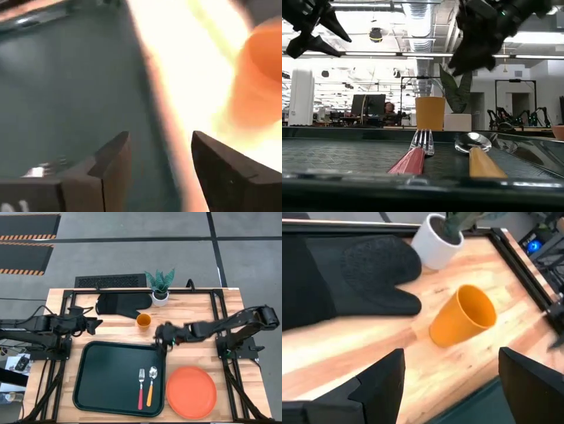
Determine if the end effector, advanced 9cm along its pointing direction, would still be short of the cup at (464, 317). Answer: Yes
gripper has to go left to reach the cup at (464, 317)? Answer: No
